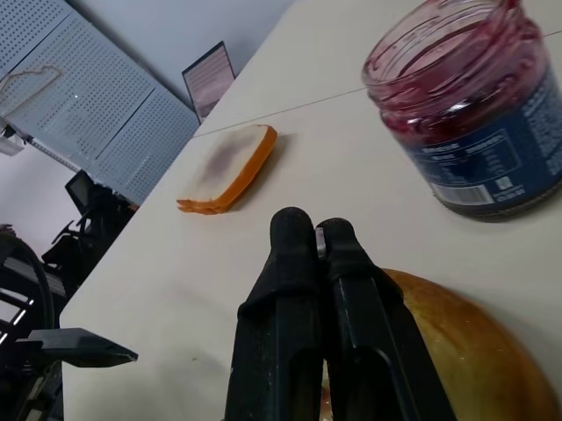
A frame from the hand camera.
closest to cam between pixel 82,75 and pixel 536,101?
Pixel 536,101
What's the straight distance from pixel 127,137 over to pixel 48,20 (m)?
About 0.5 m
What depth would a depth sensor at the camera report for pixel 120,76 (m)?
About 1.4 m
What's the distance from my viewpoint to pixel 127,137 (m)?
About 1.5 m
